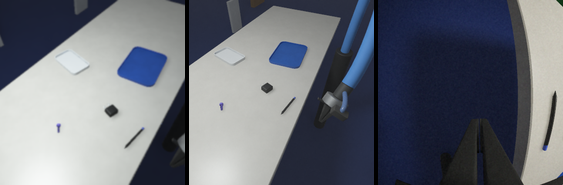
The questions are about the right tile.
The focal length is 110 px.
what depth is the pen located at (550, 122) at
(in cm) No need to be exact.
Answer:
13 cm
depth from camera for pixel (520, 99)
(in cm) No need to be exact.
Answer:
14 cm
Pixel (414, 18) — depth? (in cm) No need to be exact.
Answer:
65 cm
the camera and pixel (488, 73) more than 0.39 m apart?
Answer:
yes
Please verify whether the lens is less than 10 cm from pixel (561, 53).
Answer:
no
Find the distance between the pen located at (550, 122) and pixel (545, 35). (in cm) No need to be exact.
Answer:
15 cm
